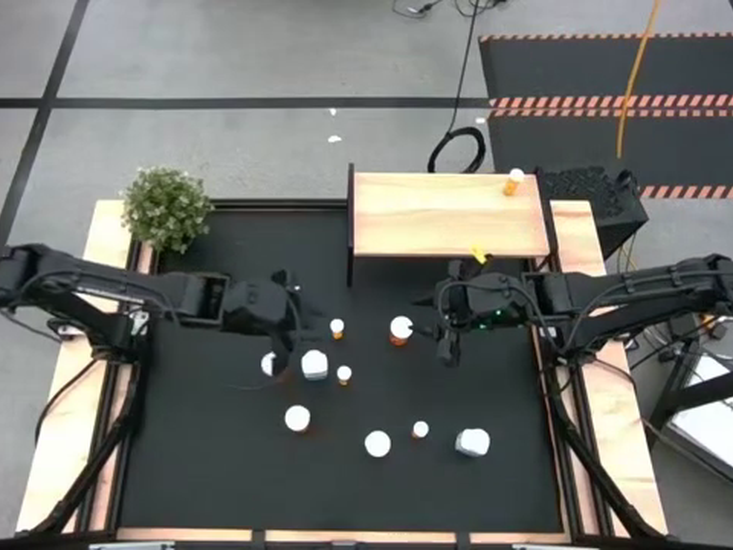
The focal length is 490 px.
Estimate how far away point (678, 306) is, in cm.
76.4
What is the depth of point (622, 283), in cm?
70.2
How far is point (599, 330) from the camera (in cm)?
87.0
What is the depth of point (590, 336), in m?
0.879
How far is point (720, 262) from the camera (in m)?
0.718
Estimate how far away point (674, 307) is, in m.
0.769
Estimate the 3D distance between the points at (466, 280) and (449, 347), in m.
0.136
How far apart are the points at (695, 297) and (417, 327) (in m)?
0.408
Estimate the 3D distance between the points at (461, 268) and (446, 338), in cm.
13.3
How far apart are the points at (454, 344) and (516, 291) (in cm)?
14.8
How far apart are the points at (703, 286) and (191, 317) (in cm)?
71.4
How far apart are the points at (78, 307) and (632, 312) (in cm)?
93.2
